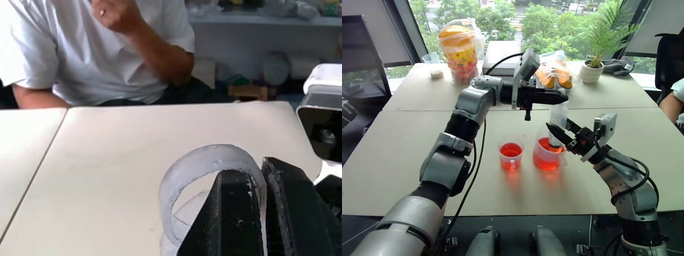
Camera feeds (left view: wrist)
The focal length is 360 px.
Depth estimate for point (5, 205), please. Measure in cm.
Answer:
42.6 centimeters
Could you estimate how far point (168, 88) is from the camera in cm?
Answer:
94.8 centimeters
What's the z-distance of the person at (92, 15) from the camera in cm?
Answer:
84.4 centimeters
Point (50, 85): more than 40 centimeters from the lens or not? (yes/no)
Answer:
Yes
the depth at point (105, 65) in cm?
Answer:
89.0 centimeters
